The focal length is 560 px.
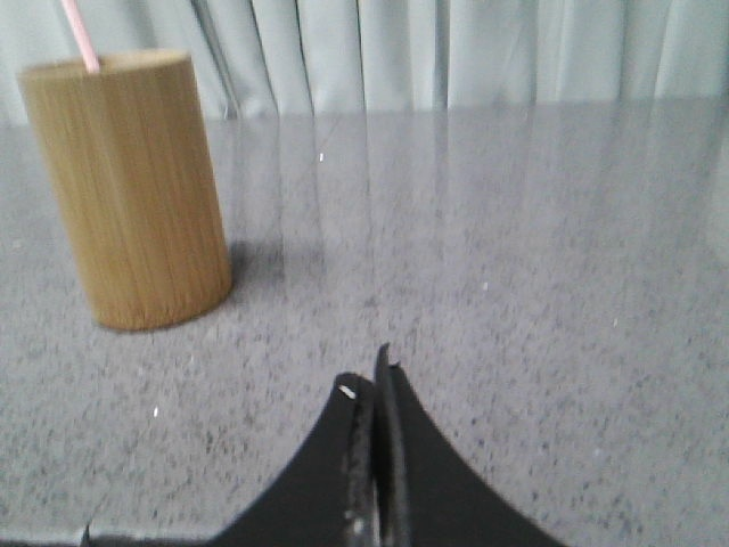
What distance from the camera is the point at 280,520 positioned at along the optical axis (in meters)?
0.066

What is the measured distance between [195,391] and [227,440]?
1.49 inches

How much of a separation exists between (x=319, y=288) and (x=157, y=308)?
0.294 feet

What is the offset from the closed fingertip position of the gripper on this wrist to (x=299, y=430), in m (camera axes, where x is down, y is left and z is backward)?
(0.036, 0.028, -0.109)

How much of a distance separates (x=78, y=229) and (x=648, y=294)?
0.295 m

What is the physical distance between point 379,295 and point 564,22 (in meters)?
0.527

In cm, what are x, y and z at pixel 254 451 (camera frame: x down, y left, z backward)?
(7.4, 4.1, -21.7)

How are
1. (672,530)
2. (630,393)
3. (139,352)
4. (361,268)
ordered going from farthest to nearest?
1. (361,268)
2. (139,352)
3. (630,393)
4. (672,530)

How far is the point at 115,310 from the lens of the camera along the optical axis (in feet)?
0.971

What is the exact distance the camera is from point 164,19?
0.742 metres

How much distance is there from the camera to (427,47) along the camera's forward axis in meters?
0.714

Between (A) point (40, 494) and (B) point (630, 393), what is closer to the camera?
(A) point (40, 494)

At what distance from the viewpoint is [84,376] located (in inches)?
10.56

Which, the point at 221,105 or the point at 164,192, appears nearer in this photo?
the point at 164,192

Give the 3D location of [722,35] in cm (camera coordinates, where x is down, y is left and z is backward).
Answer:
(-26.3, -42.5, -66.2)

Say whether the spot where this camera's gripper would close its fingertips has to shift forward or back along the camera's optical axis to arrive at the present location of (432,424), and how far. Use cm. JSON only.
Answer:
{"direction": "back", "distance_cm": 2.6}

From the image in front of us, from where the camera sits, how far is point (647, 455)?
0.666 ft

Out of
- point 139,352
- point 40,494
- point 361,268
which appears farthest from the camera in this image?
point 361,268

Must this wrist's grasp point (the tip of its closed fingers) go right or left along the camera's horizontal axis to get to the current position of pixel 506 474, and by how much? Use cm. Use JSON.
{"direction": "right", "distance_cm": 4.8}

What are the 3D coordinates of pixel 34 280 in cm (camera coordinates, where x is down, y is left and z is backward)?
(1.3, 20.9, -36.3)

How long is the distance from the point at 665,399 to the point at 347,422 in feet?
0.619

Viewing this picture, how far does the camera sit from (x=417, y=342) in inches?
10.80

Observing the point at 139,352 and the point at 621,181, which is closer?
the point at 139,352

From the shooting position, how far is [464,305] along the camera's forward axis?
301mm

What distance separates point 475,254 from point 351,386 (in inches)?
10.37

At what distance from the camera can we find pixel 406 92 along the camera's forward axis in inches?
29.23

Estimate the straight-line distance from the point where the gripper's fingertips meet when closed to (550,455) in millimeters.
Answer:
118
